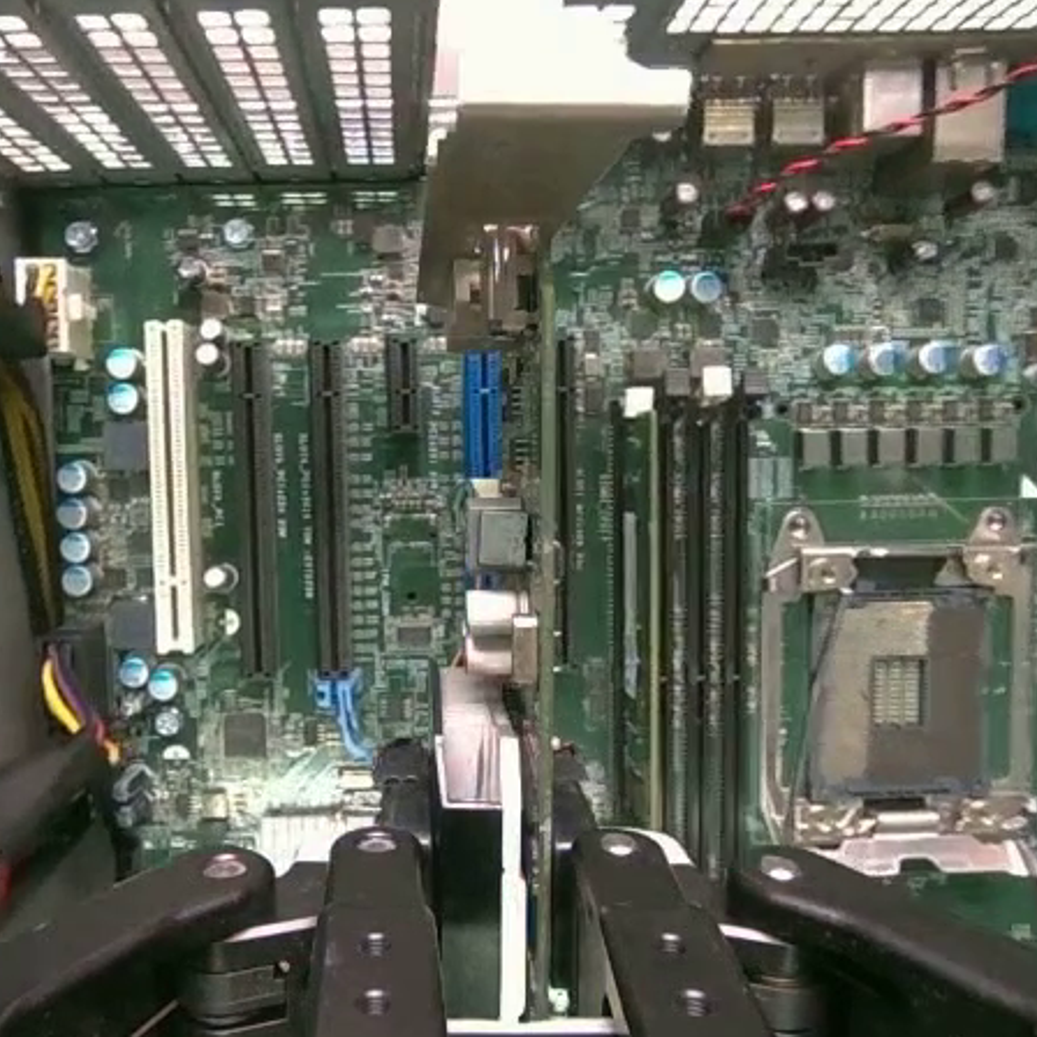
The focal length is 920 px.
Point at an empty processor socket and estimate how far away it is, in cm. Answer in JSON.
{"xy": [892, 684], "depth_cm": 25.2}
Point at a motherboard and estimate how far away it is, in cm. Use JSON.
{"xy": [385, 545], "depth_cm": 24.8}
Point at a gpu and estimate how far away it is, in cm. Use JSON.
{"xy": [480, 802], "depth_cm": 12.0}
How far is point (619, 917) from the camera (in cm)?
9.1
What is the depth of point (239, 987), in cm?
9.6
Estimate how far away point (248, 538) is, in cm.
24.0
